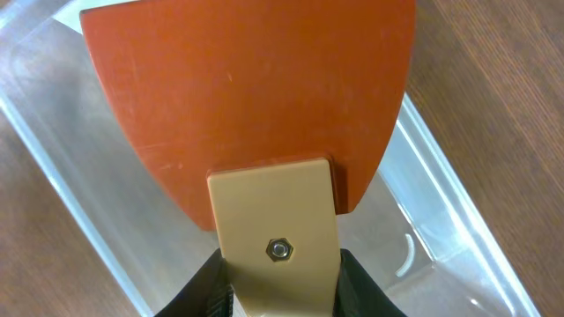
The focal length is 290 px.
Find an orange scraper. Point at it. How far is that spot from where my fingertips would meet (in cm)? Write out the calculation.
Where the fingertips would meet: pixel (278, 262), depth ≈ 9.5 cm
Orange scraper: pixel (253, 84), depth ≈ 8.1 cm
Ahead = object depth − fingertip depth = 8.1 − 9.5 = -1.4 cm
Right of the fingertips ≈ -0.7 cm
Down from the fingertips ≈ -5.5 cm
Straight-line distance = √(ahead² + right² + down²) = √((-1.4)² + (-0.7)² + (-5.5)²) = 5.7 cm
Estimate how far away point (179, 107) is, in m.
0.084
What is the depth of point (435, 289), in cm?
25.1
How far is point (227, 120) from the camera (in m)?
0.083
